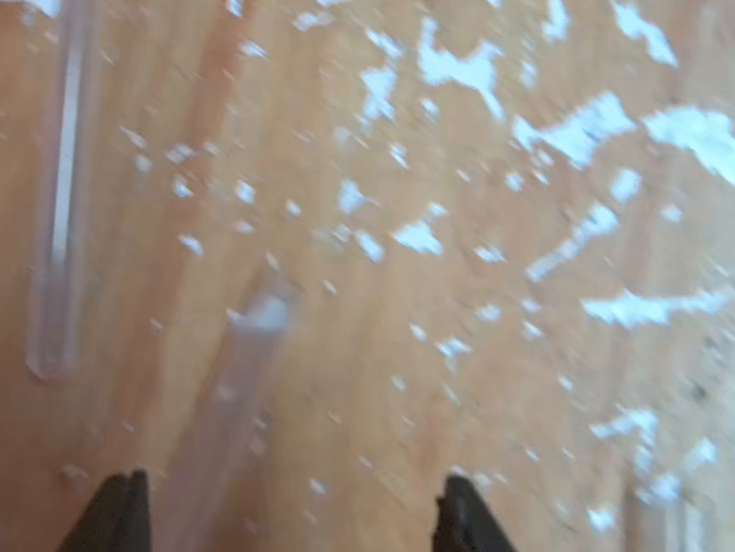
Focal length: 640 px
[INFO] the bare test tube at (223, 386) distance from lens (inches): 8
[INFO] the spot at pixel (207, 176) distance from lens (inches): 8
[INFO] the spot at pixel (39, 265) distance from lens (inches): 8
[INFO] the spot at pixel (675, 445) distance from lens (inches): 7
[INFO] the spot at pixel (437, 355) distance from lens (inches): 8
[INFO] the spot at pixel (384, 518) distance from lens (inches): 8
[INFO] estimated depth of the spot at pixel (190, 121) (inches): 8
